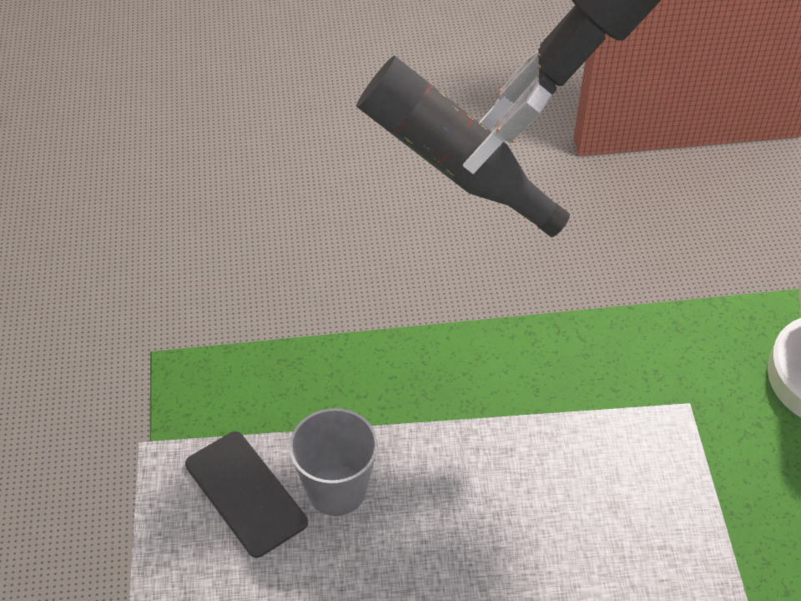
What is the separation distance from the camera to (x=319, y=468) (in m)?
1.256

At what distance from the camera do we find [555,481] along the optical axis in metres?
1.257

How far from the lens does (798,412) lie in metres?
1.304

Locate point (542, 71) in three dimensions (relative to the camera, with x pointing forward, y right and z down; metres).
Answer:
(1.076, 0.127, -0.205)

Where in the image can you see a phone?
(246,494)

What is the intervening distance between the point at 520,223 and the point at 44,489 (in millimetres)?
1064

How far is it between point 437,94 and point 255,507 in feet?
1.489

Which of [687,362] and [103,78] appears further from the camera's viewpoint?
[103,78]

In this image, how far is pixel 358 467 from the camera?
49.24 inches

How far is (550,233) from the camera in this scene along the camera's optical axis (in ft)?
3.873

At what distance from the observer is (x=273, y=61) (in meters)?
2.798

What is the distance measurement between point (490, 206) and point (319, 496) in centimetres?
139.1

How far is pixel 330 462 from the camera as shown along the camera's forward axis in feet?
4.131

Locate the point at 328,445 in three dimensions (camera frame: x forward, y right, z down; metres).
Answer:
(1.242, -0.074, 0.149)

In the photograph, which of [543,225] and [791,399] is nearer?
[543,225]

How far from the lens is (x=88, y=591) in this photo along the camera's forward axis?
1.942m

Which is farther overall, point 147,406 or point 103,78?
point 103,78
